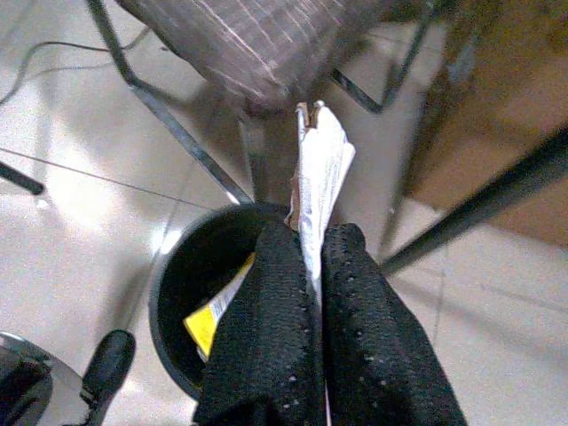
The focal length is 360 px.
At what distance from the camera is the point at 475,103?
1.601 ft

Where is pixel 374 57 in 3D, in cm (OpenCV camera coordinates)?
(21.6, -35.2, 82.8)

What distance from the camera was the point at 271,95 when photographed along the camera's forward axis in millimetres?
336

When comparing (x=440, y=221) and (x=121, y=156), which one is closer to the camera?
(x=440, y=221)

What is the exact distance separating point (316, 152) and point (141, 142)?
74.0 centimetres

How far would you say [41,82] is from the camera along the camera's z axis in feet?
2.662

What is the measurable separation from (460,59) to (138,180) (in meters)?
0.645

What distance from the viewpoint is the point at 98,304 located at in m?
0.655

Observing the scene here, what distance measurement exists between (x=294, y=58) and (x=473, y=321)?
58.8 cm

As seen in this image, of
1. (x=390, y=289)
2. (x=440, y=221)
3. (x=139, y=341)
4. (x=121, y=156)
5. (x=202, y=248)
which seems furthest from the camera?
(x=121, y=156)

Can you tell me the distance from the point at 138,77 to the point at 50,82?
0.695 ft

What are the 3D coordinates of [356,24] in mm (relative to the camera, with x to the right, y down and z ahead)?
(75, -185, 358)

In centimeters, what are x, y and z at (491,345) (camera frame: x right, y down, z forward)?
(38.0, 24.7, 64.8)

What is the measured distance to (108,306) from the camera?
2.144 ft

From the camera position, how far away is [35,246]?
2.277ft

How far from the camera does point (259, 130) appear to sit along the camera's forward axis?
1.301 feet

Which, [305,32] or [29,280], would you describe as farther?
[29,280]

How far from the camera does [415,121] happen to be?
77.8 centimetres

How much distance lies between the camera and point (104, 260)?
2.240 ft

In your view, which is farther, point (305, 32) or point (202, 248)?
point (202, 248)

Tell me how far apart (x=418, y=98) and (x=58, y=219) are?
795 millimetres

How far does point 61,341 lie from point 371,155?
0.681 metres

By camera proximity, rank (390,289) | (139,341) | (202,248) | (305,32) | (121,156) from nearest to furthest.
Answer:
1. (390,289)
2. (305,32)
3. (202,248)
4. (139,341)
5. (121,156)
